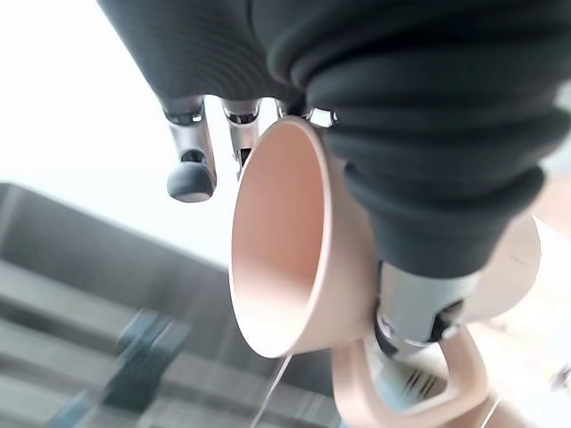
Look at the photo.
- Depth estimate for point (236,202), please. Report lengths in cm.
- 15.4 centimeters.
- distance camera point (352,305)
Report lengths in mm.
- 91 millimeters.
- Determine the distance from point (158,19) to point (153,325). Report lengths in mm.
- 224 millimeters.
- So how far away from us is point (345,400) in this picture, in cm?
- 10.2 centimeters.
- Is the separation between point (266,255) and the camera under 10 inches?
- Yes.
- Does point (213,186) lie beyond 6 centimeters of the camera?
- Yes.
